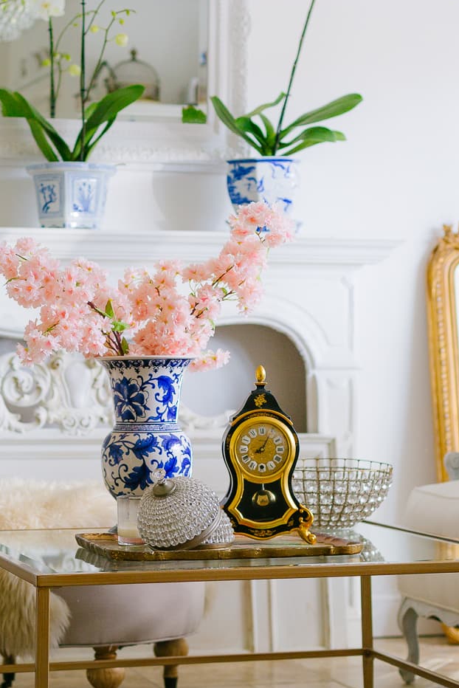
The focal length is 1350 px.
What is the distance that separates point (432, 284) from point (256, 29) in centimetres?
95

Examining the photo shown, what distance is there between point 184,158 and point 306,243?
0.47 meters

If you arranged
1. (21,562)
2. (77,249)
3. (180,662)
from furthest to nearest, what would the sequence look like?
(77,249) > (180,662) > (21,562)

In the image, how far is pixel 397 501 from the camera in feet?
13.6

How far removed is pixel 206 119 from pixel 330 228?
0.51 m

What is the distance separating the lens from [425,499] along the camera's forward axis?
11.2 feet

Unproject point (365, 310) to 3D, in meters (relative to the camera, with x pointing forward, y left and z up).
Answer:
(4.16, -0.42, 0.10)

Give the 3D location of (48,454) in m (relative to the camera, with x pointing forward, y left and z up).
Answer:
(3.81, 0.51, -0.31)

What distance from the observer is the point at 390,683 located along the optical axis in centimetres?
340

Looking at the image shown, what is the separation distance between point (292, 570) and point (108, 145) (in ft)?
6.85

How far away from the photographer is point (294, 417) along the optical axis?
4114mm

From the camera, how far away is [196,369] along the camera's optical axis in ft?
8.18

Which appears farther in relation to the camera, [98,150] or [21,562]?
[98,150]

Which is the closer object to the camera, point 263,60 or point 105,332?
point 105,332

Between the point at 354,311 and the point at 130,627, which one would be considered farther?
the point at 354,311

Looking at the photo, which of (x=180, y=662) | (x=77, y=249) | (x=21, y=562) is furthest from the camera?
(x=77, y=249)

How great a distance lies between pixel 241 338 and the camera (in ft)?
13.5

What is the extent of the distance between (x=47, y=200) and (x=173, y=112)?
50 cm

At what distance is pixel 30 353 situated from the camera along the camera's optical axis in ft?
7.91

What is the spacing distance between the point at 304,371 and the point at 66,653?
44.5 inches

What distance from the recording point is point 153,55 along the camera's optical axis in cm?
399

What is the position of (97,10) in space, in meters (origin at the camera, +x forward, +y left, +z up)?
(3.93, 0.39, 0.98)

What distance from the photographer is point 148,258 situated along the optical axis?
3831 mm
